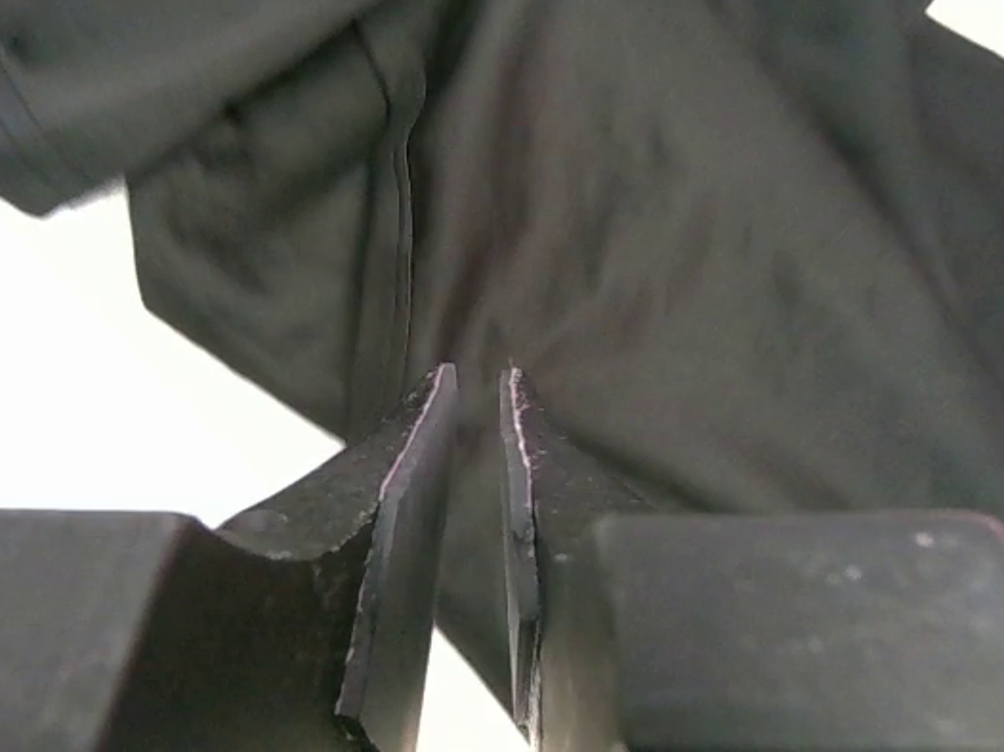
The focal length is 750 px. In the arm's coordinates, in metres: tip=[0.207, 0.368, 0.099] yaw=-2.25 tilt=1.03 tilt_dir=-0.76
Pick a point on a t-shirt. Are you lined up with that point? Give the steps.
T-shirt: at (663, 180)
Spot straight below the gripper: (457, 395)
Error right in the image ≈ 0.062 m
Error up in the image ≈ 0.065 m
Image right, in the arm's axes = (cos(yaw), sin(yaw)) = (cos(-2.25), sin(-2.25)) = (-0.628, -0.778)
Image up, in the arm's axes = (-sin(yaw), cos(yaw)) = (0.778, -0.628)
Move = error right * image right + error up * image up = 0.062 * (-0.628, -0.778) + 0.065 * (0.778, -0.628) = (0.012, -0.089) m
Goal = tip + move = (0.207, 0.368) + (0.012, -0.089) = (0.219, 0.279) m
Length of the move = sqrt(0.012^2 + (-0.089)^2) = 0.090 m
Lined up (within 0.02 m)? 0.090 >= 0.02, so no
